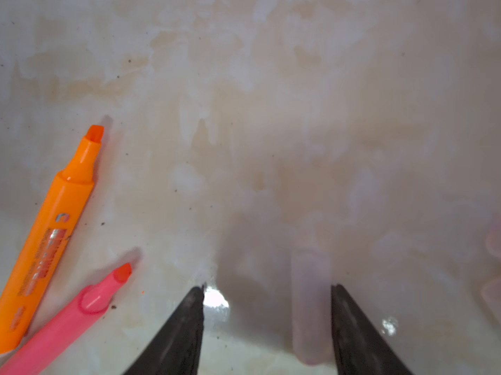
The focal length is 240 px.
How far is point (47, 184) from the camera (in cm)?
12.3
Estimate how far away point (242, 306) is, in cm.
10.5
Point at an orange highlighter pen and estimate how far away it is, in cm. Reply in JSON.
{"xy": [71, 187], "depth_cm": 10.7}
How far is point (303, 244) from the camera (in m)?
0.100
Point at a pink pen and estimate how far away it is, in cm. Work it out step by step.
Location: (88, 305)
Edge pixels: (57, 314), (79, 336)
Apparent size = sqrt((79 - 57)^2 + (336 - 314)^2) = 31 px
True size: about 1.4 cm
Depth = focal length * true size / apparent size = 240 * 1.4 / 31 = 10.8 cm
